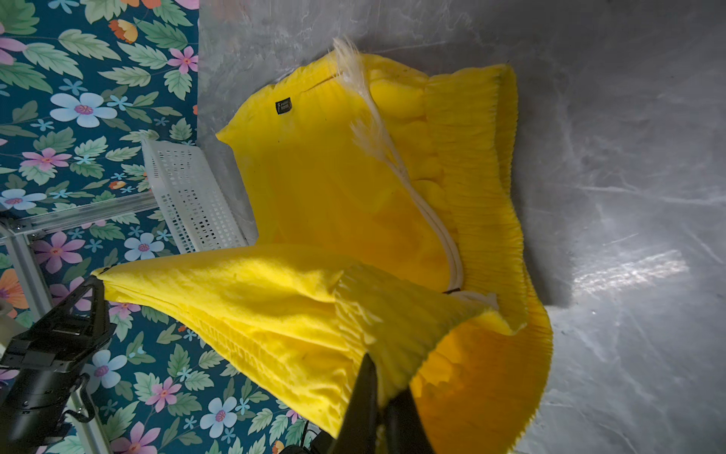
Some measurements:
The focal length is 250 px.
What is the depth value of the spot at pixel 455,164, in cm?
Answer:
17 cm
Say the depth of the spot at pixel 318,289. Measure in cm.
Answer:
13 cm
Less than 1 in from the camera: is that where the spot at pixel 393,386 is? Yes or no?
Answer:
no
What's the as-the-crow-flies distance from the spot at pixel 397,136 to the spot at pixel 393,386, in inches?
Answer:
7 in
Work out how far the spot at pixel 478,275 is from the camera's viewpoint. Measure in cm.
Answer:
17 cm
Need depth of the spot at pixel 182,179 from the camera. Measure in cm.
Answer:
57 cm
